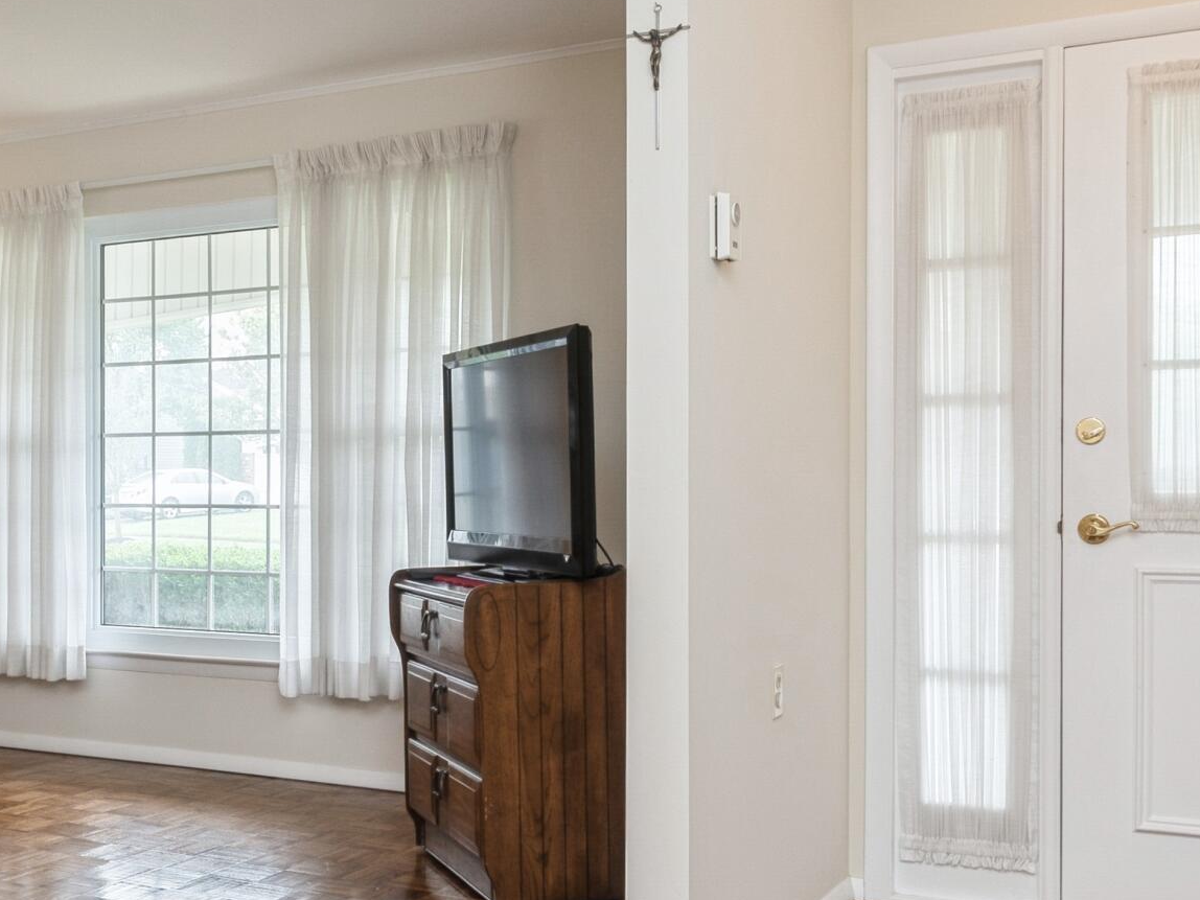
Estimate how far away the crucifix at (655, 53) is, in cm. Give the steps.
Edge pixels: (683, 22), (652, 148)
Physical span ≈ 23.2 cm
Apparent span = sqrt((683 - 652)^2 + (148 - 22)^2) = 130 px
Focal length ≈ 1480 px
Distance = focal length * physical span / apparent span = 1480 * 23.2 / 130 = 264.1 cm
